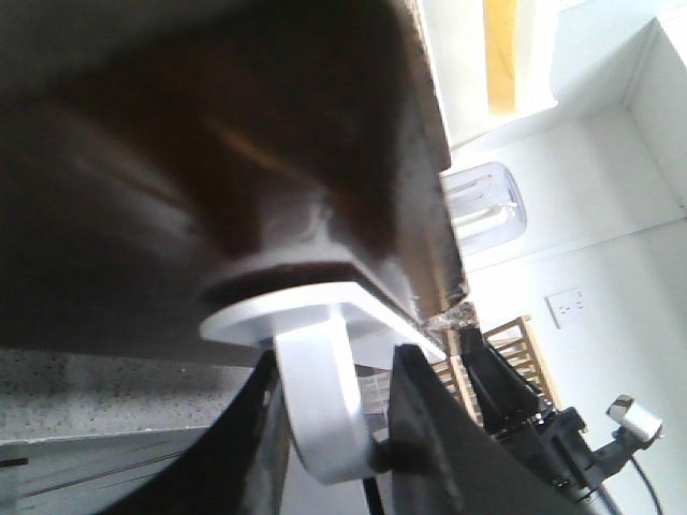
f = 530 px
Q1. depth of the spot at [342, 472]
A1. It's 9.0 centimetres away.

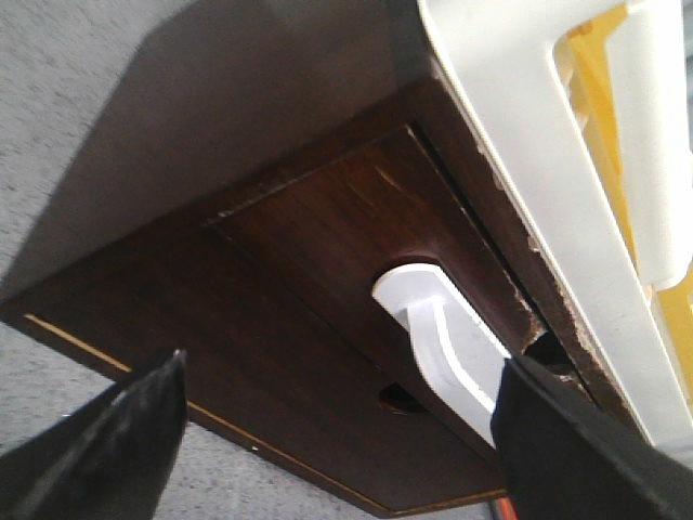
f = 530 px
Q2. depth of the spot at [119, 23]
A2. It's 38.0 centimetres away.

